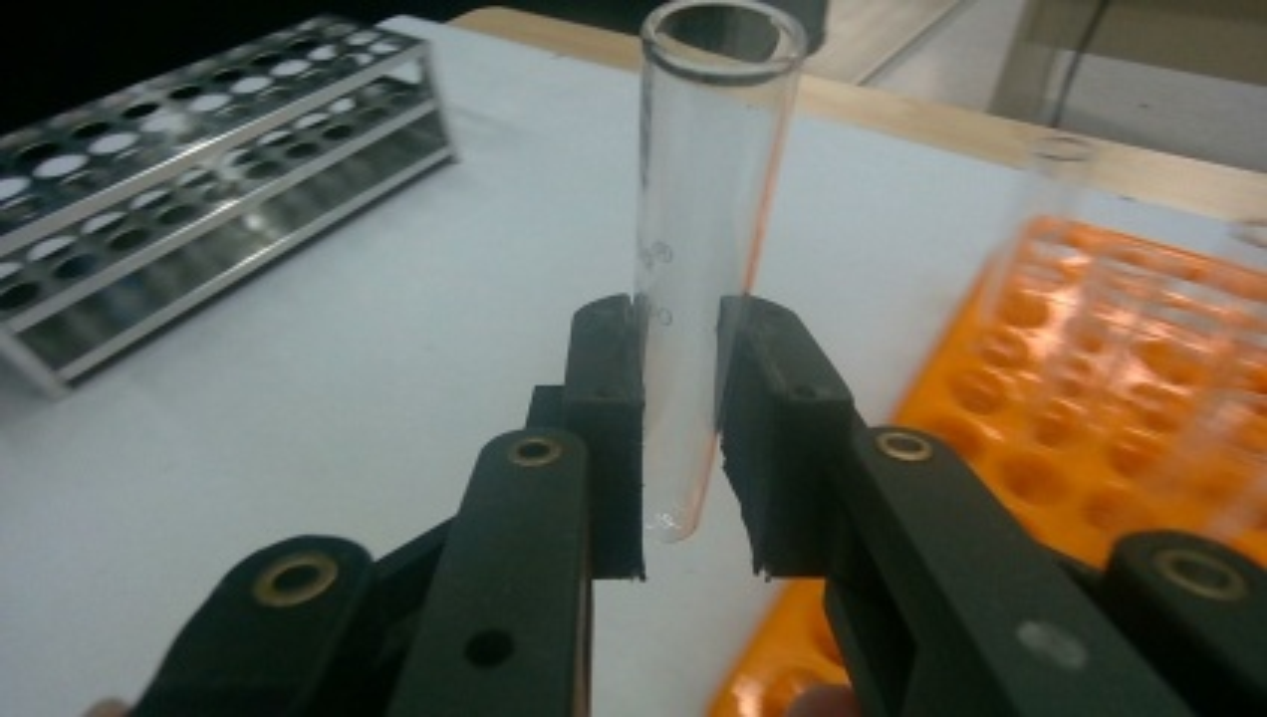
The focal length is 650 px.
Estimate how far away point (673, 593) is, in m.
0.210
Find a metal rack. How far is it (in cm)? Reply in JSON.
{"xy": [177, 213], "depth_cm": 30.7}
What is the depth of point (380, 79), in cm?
37.3
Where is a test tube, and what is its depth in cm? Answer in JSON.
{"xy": [724, 46], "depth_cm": 7.1}
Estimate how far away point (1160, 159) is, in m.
0.397
